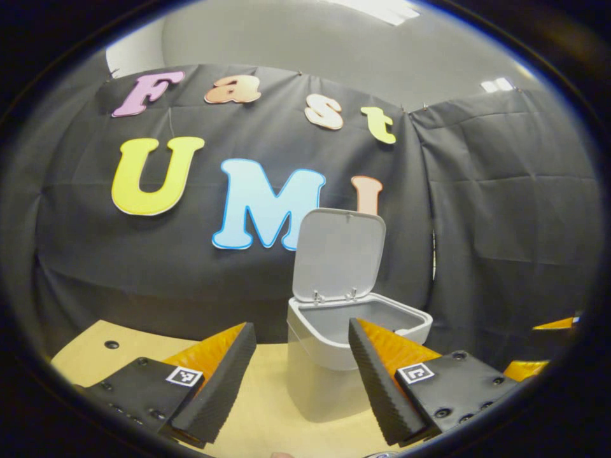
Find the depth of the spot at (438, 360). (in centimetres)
6.1 centimetres, roughly.
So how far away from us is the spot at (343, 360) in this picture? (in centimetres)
I'd estimate 21.1 centimetres.
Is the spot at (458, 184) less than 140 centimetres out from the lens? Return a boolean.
true
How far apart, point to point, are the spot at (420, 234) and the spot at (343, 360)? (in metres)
0.938 metres
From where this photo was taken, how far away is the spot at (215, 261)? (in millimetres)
I'd say 617 millimetres.
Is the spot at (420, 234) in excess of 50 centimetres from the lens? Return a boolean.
true
